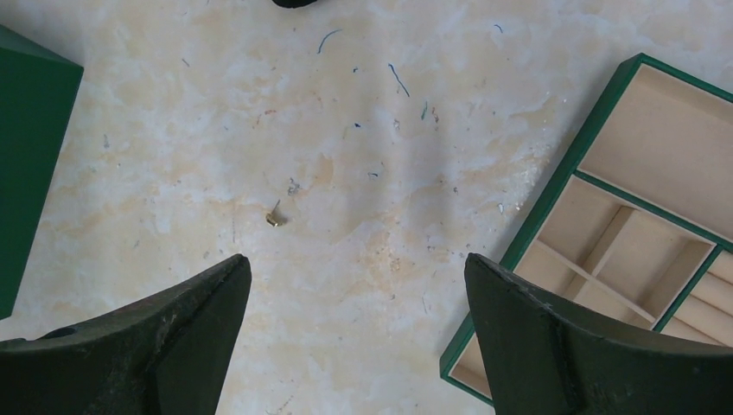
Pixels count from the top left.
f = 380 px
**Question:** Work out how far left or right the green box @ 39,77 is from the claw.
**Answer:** Left 8.6 inches

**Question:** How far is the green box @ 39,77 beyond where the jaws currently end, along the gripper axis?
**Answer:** Around 6.0 inches

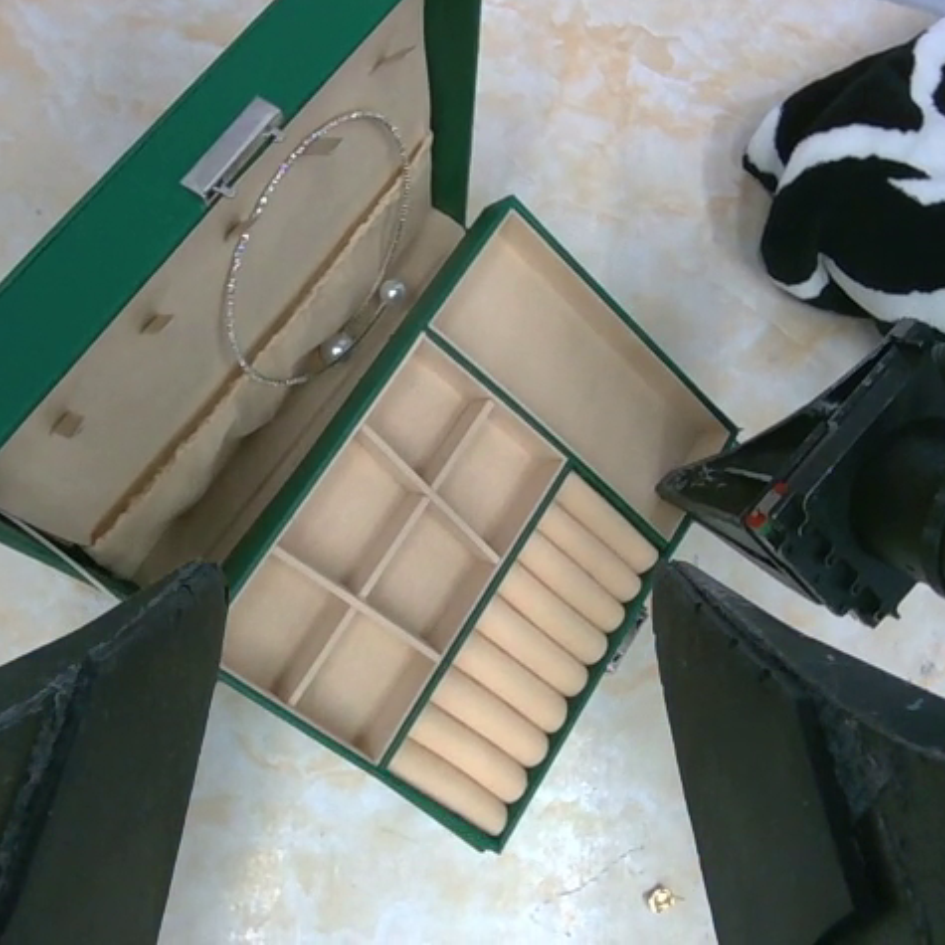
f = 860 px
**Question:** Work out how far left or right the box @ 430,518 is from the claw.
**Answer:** Left 0.1 inches

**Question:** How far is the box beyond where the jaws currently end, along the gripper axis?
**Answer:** Around 4.7 inches

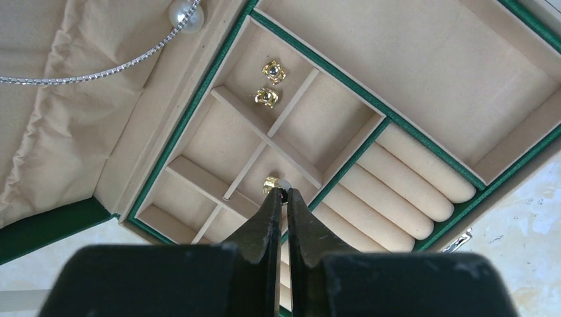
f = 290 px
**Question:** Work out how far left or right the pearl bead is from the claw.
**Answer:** Left 1.9 inches

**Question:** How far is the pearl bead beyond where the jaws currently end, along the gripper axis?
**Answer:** Around 1.8 inches

